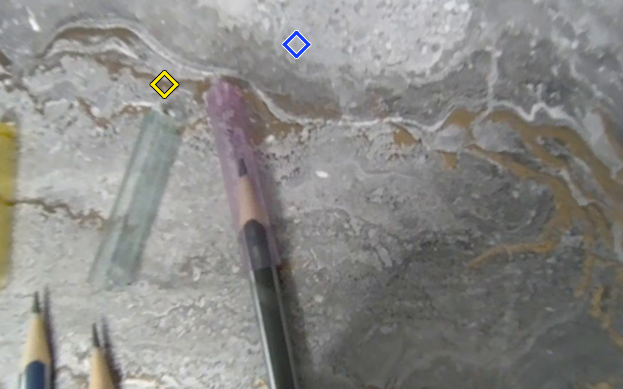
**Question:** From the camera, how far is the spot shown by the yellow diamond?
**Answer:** 124 millimeters

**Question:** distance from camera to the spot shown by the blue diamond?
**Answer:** 116 millimeters

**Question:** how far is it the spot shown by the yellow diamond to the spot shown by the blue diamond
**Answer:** 40 millimeters

